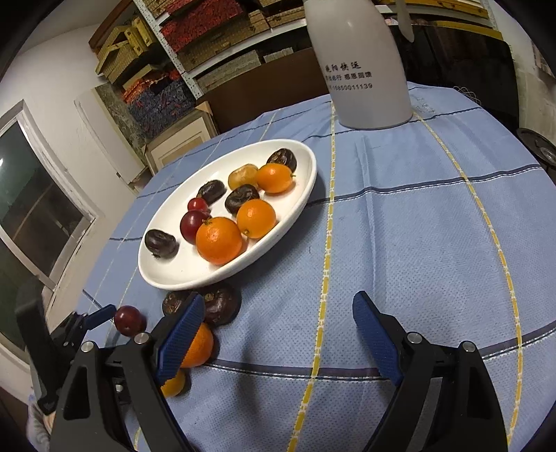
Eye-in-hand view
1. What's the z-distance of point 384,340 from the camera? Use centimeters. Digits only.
7.5
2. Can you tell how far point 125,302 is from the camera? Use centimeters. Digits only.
25.9
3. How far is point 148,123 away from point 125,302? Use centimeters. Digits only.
151.8
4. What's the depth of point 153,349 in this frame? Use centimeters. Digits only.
6.6
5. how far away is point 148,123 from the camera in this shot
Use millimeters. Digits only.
1199
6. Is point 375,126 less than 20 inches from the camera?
Yep.
